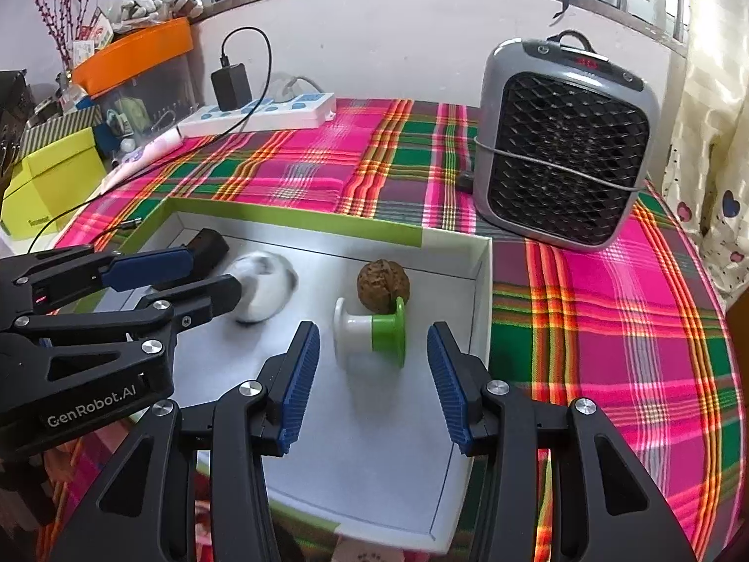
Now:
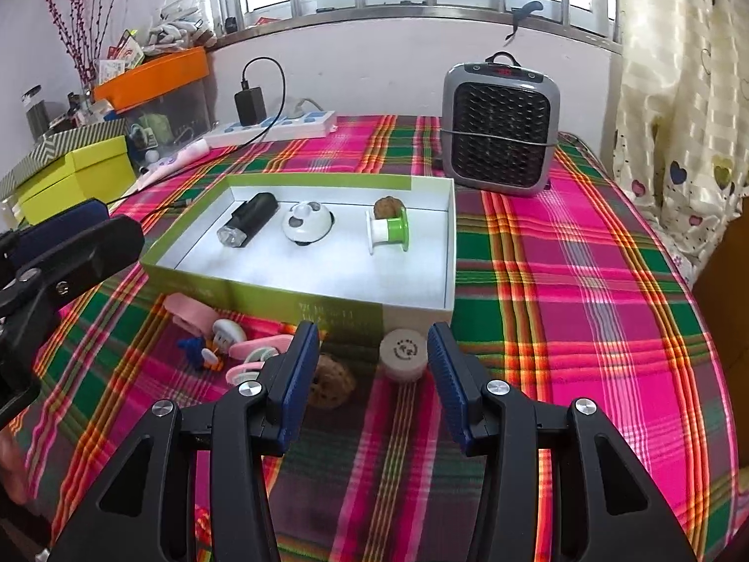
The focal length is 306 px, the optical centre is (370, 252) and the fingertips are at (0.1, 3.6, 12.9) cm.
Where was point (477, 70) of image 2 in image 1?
[544, 54]
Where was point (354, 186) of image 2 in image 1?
[335, 232]
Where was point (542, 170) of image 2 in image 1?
[618, 224]
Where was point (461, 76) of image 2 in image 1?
[517, 60]
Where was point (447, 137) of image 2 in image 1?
[485, 154]
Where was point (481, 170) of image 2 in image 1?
[532, 214]
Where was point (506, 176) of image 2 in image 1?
[567, 228]
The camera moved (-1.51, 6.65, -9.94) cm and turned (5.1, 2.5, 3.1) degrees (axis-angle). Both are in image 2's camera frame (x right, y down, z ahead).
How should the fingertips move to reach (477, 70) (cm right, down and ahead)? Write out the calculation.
Same point in image 1: (544, 54)
Lens distortion: too large to triangulate
Depth ≈ 22.9 cm
Right of the camera ≈ 9.7 cm
Down from the camera ≈ -16.5 cm
Offset = (right, down, depth) - fingertips = (9.7, -16.5, 22.9) - (0.1, 3.6, 12.9) = (9.6, -20.1, 10.0) cm
Between the fingers? no
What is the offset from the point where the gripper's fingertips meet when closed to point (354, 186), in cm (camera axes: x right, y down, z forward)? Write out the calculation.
Same point in image 1: (335, 232)
Lens distortion: small
With the camera's turn undone = (335, 232) rotated by (-5.1, -2.5, -3.1) degrees = (321, 262)
Shift in y = 262 - 186 = 76 px
Pixels from centre = 262 - 252 = 10 px
Depth = (focal length · move down - pixels from centre · move ahead) / shift = (306 · 6.65 - 10 · (-9.94)) / 76 = (2034.9 - (-99.4)) / 76 = 2134.3 / 76 = 28.1 cm
Right of the camera ≈ -1.5 cm
Down from the camera ≈ -6.2 cm
Offset = (right, down, depth) - fingertips = (-1.5, -6.2, 28.1) - (0.1, 3.6, 12.9) = (-1.6, -9.8, 15.2) cm
Between the fingers? no
